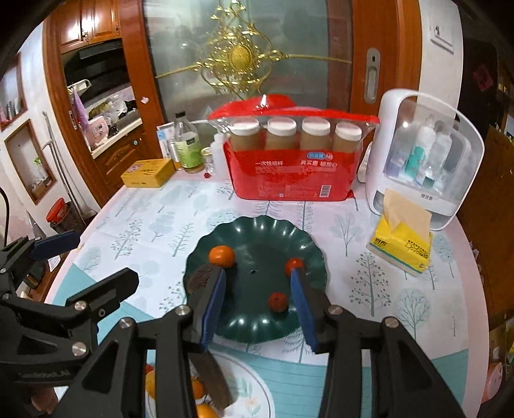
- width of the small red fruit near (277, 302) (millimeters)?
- Around 31 mm, I'd say.
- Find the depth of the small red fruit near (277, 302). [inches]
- Estimated at 10.7 in.
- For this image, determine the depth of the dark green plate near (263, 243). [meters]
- It's roughly 0.376 m from the lens.
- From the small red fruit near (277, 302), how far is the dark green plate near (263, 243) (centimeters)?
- Somewhere around 13.1 cm.
